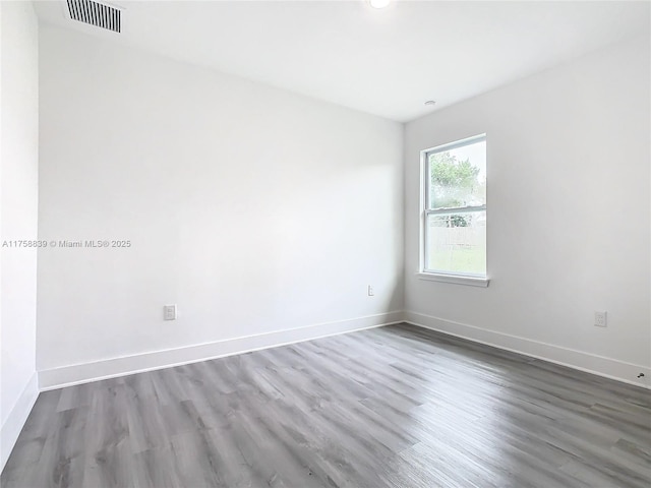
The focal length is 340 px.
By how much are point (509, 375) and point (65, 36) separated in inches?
161

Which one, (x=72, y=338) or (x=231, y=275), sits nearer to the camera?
(x=72, y=338)

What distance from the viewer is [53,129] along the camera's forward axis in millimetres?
2377

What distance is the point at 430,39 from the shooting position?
2502mm

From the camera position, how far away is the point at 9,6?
176cm

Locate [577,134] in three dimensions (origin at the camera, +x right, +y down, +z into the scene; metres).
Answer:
(2.05, -0.89, 2.77)

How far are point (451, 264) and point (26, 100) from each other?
3850mm

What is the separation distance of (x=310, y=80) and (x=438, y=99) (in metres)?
1.38

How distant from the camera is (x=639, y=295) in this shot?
8.07 ft

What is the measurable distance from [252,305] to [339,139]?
202 cm

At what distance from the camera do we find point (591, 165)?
2695mm

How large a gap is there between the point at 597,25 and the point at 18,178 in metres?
3.78

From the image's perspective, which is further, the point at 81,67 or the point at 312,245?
the point at 312,245

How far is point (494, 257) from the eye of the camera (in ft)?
11.0

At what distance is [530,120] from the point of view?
10.1ft

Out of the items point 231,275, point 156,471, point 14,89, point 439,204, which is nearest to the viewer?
point 156,471

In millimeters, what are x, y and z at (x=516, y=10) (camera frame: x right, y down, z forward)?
(1225, -1500, 2188)

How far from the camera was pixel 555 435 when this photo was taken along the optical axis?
1.80 meters

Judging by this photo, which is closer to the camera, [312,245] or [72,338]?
[72,338]

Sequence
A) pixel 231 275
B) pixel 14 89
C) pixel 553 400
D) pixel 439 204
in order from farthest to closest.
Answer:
1. pixel 439 204
2. pixel 231 275
3. pixel 553 400
4. pixel 14 89

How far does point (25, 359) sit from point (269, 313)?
178 centimetres

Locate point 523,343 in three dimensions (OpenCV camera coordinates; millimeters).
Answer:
(1815, 910, 3123)

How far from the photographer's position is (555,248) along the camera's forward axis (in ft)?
9.55
